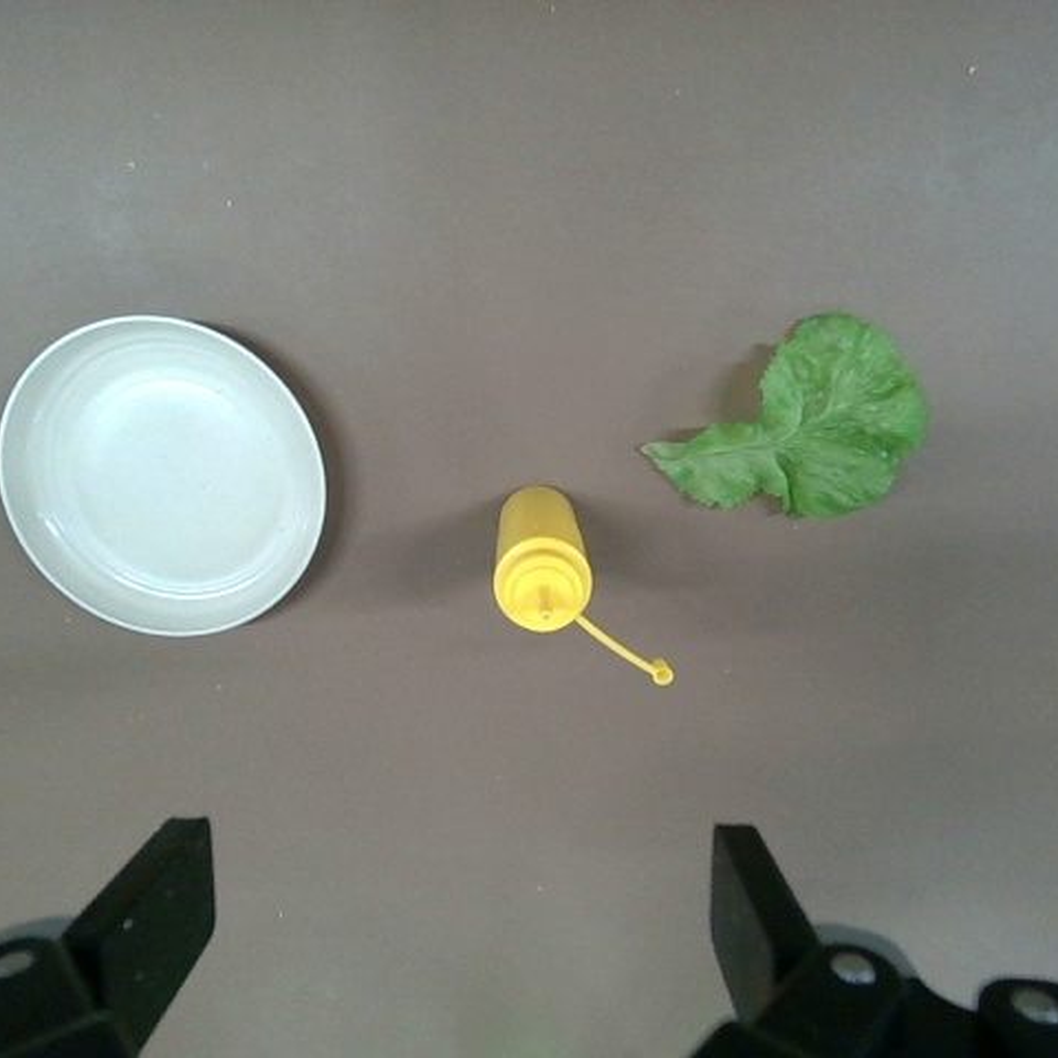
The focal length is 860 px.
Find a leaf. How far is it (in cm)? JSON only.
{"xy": [832, 439], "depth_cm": 52.0}
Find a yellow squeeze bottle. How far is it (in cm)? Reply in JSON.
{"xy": [543, 560], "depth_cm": 40.4}
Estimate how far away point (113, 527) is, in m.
0.54
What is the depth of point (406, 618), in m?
0.56
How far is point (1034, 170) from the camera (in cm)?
49.2
